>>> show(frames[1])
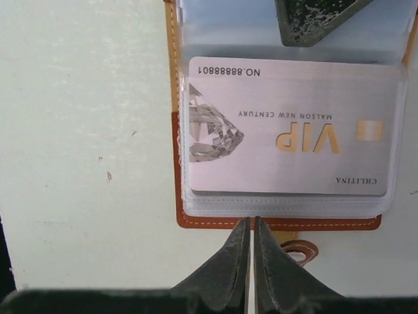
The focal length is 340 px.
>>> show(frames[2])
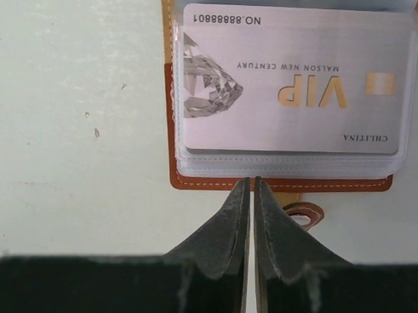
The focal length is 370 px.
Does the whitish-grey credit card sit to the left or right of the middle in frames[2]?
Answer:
right
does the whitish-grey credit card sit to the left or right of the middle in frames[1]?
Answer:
right
